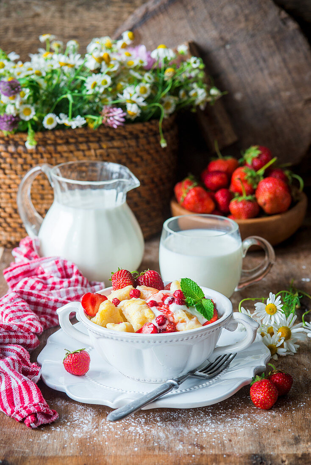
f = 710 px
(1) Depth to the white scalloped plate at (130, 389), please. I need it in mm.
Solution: 706 mm
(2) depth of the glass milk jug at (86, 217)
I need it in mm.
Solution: 921 mm
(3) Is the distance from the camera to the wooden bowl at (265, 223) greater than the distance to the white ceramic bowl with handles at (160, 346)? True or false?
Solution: true
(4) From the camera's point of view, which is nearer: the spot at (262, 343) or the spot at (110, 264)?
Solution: the spot at (262, 343)
